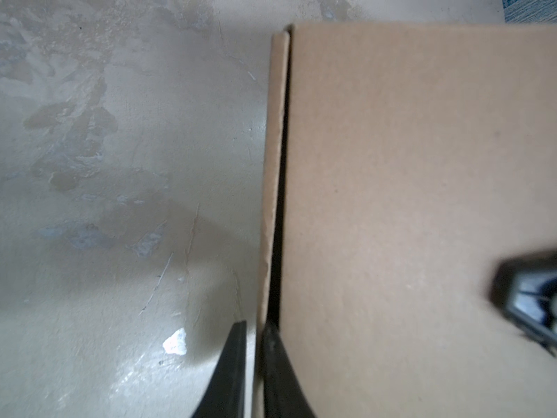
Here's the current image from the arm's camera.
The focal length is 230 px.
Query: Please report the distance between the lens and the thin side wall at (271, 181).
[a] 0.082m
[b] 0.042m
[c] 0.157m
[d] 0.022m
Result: [a] 0.082m
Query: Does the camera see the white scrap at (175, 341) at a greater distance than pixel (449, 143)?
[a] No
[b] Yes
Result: [b] Yes
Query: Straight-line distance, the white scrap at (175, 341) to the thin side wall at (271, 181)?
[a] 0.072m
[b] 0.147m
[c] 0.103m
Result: [b] 0.147m
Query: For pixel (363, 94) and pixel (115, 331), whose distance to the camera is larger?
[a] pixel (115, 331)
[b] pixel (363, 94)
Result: [a] pixel (115, 331)
